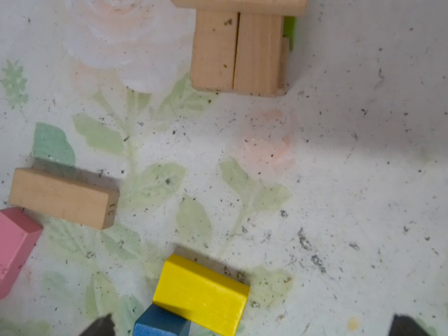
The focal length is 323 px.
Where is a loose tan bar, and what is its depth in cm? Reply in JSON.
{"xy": [62, 198], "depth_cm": 22.9}
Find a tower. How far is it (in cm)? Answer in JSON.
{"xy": [238, 20], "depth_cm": 18.7}
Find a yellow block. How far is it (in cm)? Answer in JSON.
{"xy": [202, 295], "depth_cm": 21.5}
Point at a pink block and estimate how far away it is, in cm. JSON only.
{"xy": [2, 255], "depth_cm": 23.3}
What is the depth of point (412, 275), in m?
0.214
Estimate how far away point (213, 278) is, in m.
0.219
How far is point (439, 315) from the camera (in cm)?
21.2
